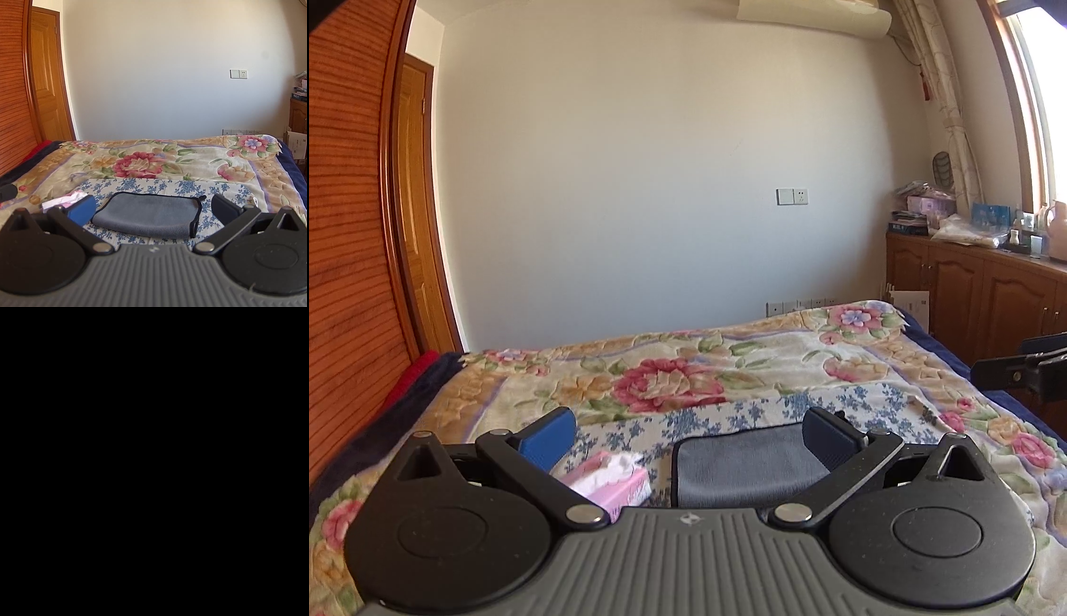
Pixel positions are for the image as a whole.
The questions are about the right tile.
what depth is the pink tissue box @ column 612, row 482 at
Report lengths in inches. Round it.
Roughly 16 inches from the viewpoint.
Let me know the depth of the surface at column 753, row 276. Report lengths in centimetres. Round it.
183 centimetres or so.
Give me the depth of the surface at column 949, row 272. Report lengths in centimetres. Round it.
I'd estimate 129 centimetres.
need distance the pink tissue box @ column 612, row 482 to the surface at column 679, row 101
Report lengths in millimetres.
1726 millimetres
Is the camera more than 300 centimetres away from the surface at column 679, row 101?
no
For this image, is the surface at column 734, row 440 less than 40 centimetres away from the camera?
no
